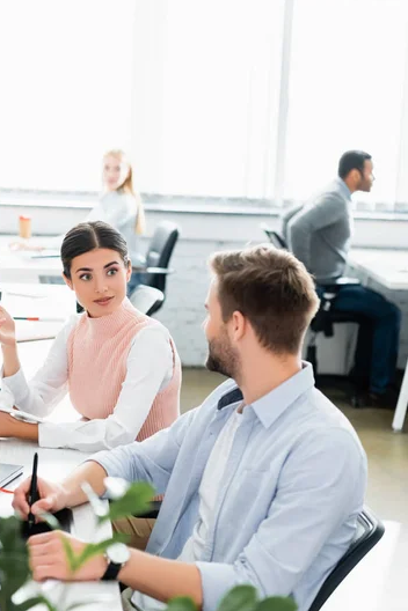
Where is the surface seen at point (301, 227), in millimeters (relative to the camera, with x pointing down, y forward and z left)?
(-416, 5259, -521)

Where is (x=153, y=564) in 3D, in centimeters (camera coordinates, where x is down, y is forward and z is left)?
(40, 154, 8)

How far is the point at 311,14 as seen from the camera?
593 cm

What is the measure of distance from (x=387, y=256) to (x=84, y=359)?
369 centimetres

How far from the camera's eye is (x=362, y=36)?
19.6ft

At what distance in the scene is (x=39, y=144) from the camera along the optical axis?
19.4 feet

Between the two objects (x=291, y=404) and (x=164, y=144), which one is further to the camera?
(x=164, y=144)

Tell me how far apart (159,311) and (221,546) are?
14.6ft

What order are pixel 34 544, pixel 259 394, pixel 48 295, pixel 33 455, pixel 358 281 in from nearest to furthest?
pixel 34 544 < pixel 259 394 < pixel 33 455 < pixel 48 295 < pixel 358 281

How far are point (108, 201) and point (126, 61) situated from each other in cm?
93

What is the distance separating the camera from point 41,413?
256 centimetres

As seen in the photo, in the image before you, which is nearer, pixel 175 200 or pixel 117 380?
pixel 117 380

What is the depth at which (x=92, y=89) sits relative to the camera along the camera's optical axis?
588cm

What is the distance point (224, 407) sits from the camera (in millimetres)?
1865

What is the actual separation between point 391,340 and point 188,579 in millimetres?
4133

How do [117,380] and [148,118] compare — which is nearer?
[117,380]

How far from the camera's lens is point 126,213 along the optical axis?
18.0 ft

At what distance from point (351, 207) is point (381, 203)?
1.88 feet

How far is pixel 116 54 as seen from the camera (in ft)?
19.3

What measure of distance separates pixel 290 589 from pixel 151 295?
195 centimetres

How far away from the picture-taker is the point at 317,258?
537 cm

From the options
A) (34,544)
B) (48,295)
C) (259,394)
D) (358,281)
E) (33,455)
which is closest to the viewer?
(34,544)

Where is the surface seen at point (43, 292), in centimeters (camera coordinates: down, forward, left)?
(-6, 422, 69)
